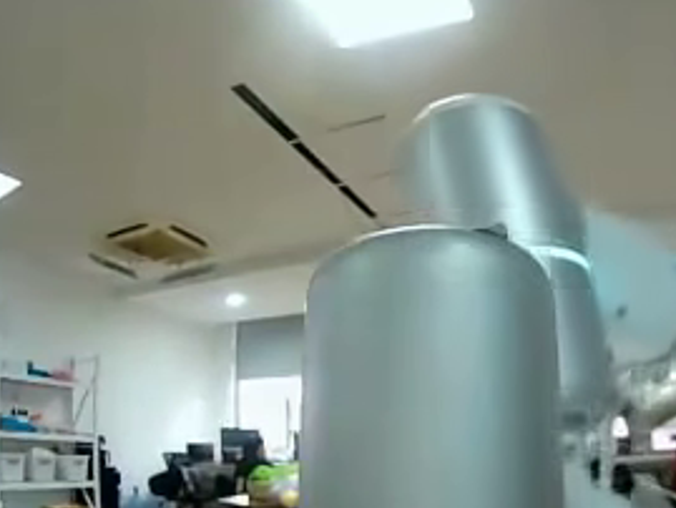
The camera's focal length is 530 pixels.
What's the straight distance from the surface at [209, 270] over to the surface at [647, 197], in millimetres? approx. 3779 millimetres
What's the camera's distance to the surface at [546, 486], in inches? approx. 3.1 inches
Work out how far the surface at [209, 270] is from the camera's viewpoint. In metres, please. approx. 4.930 metres
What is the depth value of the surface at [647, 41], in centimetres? approx. 200.9 centimetres
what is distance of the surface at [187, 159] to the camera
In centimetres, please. approx. 317.6 centimetres
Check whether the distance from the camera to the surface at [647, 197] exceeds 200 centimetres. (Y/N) Y
